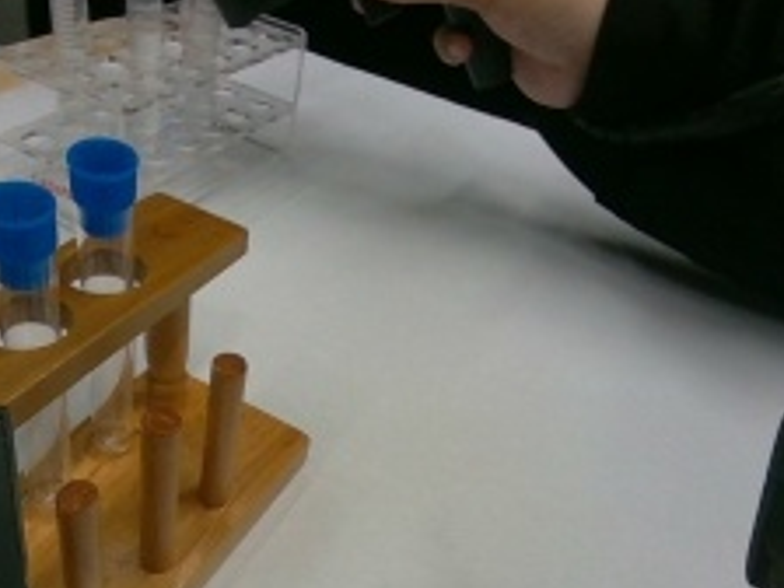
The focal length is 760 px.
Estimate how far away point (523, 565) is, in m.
0.26
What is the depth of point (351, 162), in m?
0.47
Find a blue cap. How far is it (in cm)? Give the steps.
Location: (99, 155)
Edges: (103, 138), (103, 236)
Size in pixels = 236 - 138 = 98 px
Real size ≈ 2.3 cm
Depth = focal length * real size / size in pixels = 760 * 2.3 / 98 = 17.8 cm
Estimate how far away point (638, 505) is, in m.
0.29
